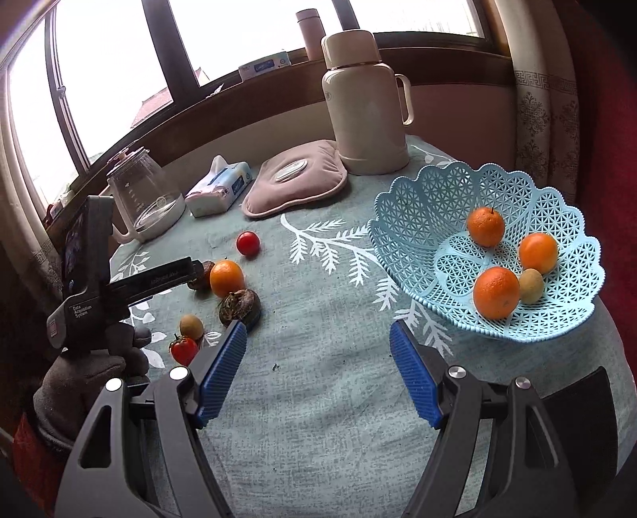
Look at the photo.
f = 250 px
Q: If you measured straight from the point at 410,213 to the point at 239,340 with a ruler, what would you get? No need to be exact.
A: 200 mm
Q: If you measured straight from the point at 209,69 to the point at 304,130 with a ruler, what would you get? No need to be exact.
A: 395 mm
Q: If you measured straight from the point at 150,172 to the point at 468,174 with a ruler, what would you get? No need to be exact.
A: 571 mm
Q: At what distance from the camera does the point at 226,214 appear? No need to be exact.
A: 403 mm
